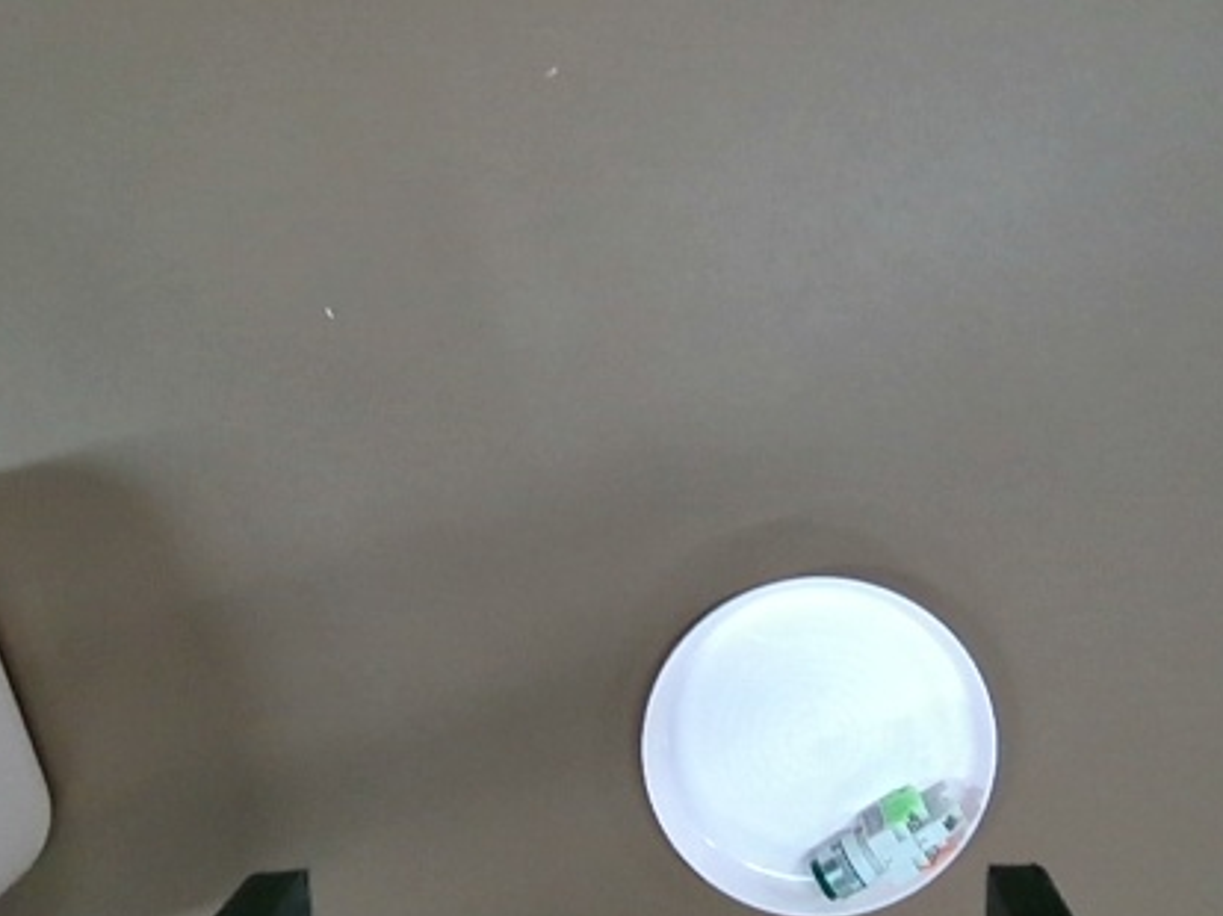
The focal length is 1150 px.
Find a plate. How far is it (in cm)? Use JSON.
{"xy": [819, 692], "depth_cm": 60.6}
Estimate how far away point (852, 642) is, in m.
0.602
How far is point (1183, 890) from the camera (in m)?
0.622
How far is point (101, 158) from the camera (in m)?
0.581
